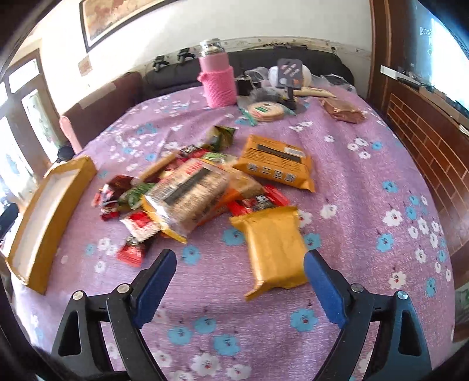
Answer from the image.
(1) I want to know how far the phone stand seen at [290, 76] is from the flat orange biscuit pack seen at [275, 161]. Tell me briefly.
Solution: About 0.269 m, straight-line.
(2) What's the actual width across the flat orange biscuit pack seen at [275, 161]? Tell me briefly.
Solution: Around 0.091 m, I'd say.
(3) What's the distance to the flat orange biscuit pack seen at [275, 161] from the camera position? Answer in a sentence.
Solution: The camera is 0.204 m from the flat orange biscuit pack seen at [275, 161].
(4) From where this photo was taken, how far away is the brown packet seen at [343, 110]? Tell me briefly.
Solution: About 0.289 m.
